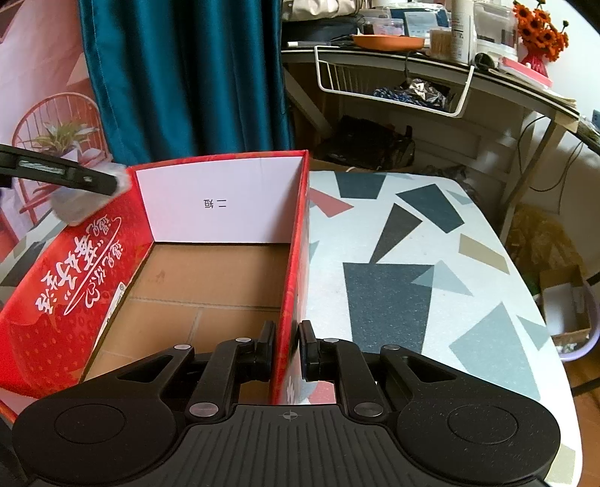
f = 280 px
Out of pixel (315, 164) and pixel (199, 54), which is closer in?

Pixel (199, 54).

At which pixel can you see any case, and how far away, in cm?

(75, 204), 19.5 centimeters

